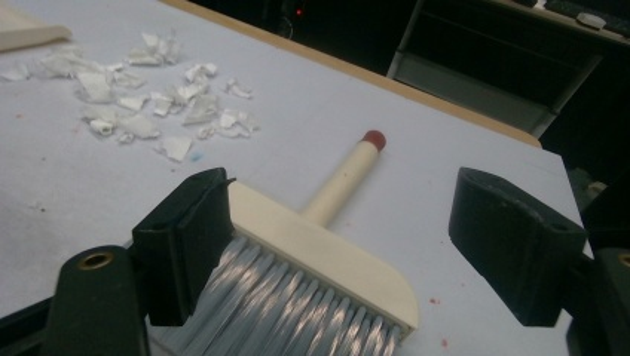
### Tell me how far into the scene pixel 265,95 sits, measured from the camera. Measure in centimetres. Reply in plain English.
Estimated at 35.5 centimetres.

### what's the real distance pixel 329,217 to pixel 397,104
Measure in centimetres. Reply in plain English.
24.3 centimetres

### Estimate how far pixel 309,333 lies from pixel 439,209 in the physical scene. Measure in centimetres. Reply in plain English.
About 16.4 centimetres apart.

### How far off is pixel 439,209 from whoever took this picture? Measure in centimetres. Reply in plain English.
Roughly 27.3 centimetres.

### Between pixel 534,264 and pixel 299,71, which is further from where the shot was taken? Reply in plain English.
My answer is pixel 299,71.

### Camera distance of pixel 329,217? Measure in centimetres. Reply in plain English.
Close to 22.4 centimetres.

